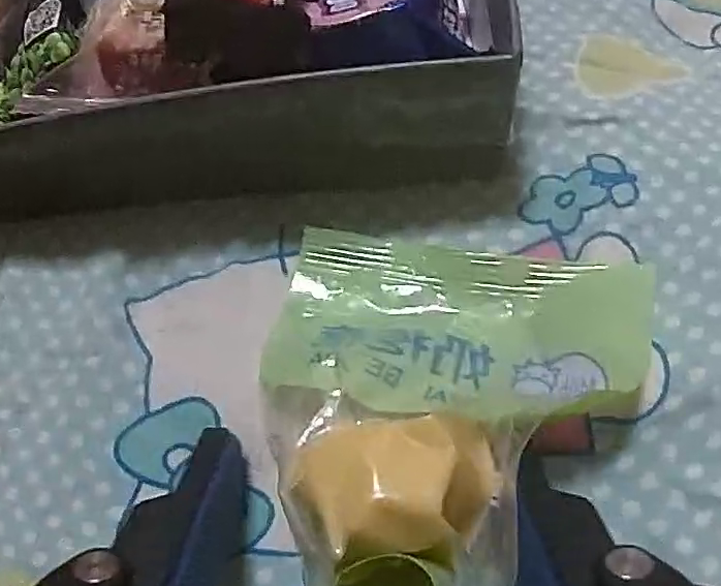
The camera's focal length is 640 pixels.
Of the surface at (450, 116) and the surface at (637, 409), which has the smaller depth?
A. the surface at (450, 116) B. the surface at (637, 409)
B.
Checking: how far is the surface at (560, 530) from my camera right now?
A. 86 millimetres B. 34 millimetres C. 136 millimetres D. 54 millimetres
A.
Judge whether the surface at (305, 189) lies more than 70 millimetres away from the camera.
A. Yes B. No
A.
